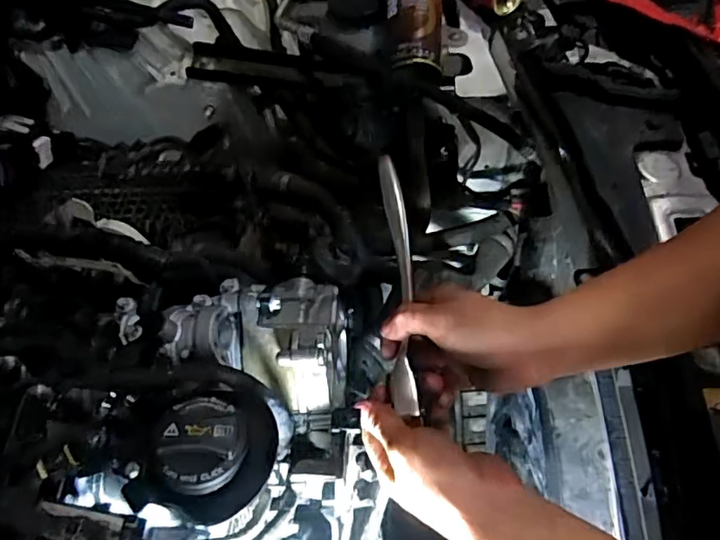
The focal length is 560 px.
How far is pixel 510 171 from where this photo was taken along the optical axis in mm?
757

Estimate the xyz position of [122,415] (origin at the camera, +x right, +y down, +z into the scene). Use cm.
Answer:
(-16.4, 10.3, 40.6)

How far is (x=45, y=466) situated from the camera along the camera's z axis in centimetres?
34.1

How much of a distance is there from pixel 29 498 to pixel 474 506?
0.257m

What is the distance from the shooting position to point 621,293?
36.0 cm

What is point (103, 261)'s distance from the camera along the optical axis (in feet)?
1.696

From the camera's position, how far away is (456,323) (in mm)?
370

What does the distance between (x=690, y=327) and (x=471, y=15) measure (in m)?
0.494

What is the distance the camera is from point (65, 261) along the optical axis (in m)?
0.537

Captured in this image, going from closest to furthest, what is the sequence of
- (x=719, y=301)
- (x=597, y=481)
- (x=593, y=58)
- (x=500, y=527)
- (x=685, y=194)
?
(x=500, y=527)
(x=719, y=301)
(x=597, y=481)
(x=685, y=194)
(x=593, y=58)

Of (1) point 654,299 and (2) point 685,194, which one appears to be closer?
(1) point 654,299

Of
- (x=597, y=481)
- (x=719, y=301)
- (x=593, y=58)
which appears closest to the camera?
(x=719, y=301)

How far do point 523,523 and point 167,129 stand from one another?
2.035 ft

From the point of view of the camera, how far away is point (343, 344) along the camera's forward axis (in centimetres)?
47.7

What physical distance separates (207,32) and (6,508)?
22.98 inches

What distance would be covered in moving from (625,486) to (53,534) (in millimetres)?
361

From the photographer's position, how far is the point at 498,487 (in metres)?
0.329

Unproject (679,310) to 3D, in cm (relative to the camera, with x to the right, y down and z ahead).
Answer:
(20.9, 2.7, 34.9)

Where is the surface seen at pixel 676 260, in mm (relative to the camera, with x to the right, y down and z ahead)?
(209, -6, 354)

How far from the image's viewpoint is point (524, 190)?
86.2 cm

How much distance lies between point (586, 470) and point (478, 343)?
169 mm

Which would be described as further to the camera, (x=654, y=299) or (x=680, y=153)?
(x=680, y=153)

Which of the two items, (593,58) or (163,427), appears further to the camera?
(593,58)
